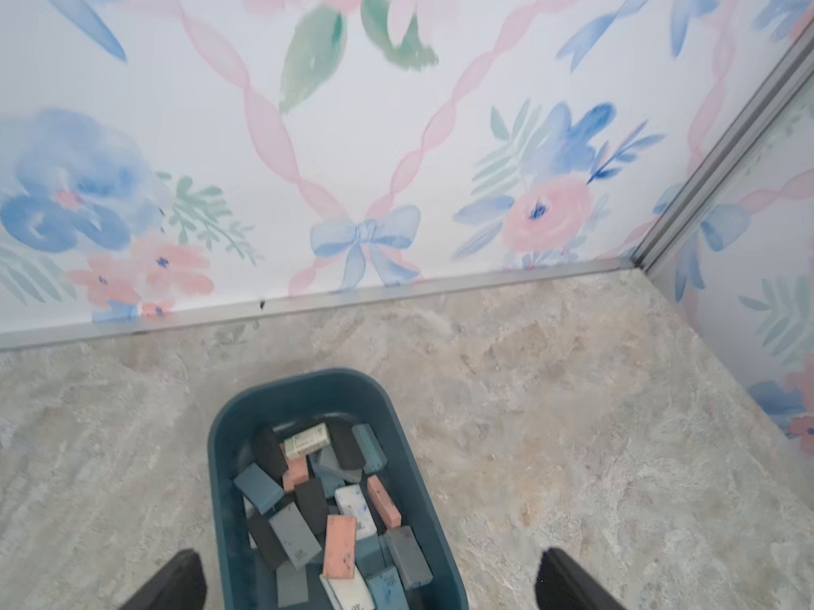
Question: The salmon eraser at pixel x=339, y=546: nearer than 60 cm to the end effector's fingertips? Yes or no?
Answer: yes

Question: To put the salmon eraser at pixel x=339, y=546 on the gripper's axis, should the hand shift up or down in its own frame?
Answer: down

